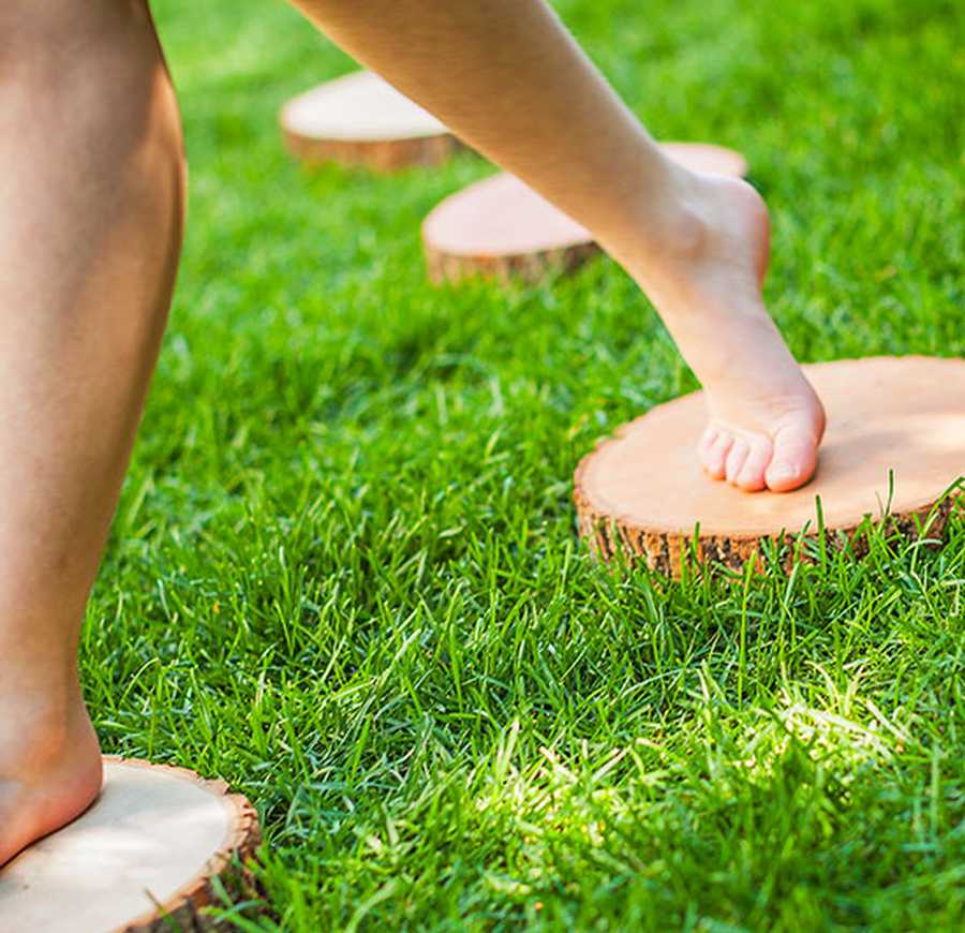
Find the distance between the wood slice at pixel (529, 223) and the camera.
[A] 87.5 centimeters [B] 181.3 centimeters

B

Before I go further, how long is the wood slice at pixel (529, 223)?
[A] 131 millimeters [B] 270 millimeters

B

